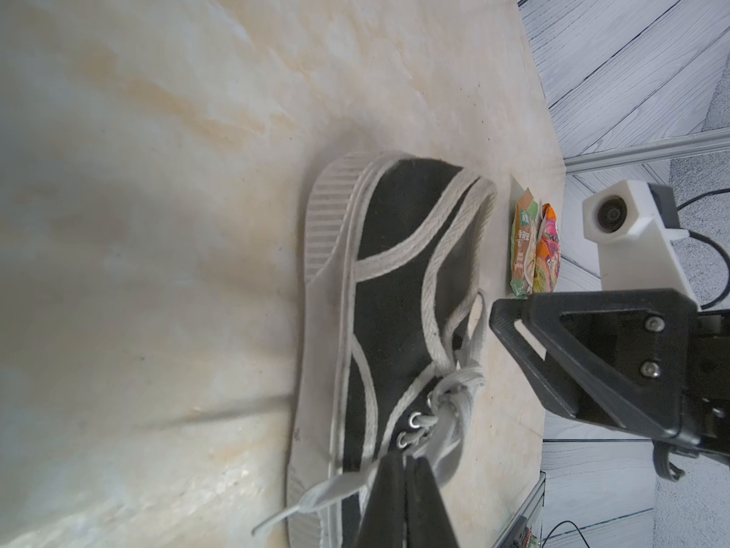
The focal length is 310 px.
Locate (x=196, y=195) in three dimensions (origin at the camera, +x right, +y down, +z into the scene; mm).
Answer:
(-63, -27, 126)

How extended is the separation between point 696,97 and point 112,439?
0.864m

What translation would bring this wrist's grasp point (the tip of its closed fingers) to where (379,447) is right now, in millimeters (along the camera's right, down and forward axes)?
(-4, 11, 31)

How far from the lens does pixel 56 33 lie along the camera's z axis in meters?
0.100

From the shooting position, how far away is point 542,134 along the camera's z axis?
54.5 centimetres

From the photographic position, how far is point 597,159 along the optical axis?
26.95 inches

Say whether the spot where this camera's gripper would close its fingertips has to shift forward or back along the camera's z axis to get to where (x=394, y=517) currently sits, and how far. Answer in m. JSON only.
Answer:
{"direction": "back", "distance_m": 0.028}

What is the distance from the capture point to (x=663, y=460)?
4.81 inches

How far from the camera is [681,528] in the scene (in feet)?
1.866

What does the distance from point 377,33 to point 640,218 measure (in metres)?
0.186

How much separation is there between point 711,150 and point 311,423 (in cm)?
91.0

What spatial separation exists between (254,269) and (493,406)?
1.213ft

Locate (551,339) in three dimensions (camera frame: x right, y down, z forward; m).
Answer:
(0.084, 0.027, 0.128)

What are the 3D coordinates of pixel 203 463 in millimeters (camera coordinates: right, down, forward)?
(-65, 72, 128)

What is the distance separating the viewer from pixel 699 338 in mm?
123

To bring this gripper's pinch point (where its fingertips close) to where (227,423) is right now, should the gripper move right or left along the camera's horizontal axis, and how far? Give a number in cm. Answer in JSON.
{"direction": "left", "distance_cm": 6.8}

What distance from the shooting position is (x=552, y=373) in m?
0.140

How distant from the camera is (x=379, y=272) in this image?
0.118 metres

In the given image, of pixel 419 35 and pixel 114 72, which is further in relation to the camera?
pixel 419 35

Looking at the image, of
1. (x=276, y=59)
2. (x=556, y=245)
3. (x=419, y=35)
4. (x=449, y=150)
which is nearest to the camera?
(x=276, y=59)

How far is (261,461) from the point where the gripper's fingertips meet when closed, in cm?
8.4

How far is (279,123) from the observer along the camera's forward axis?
0.492ft

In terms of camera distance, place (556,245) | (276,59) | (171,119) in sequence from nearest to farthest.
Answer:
(171,119) < (276,59) < (556,245)

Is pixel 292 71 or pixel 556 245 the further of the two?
pixel 556 245

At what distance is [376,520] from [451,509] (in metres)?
0.313

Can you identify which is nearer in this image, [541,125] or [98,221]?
[98,221]

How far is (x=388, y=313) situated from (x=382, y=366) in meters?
0.020
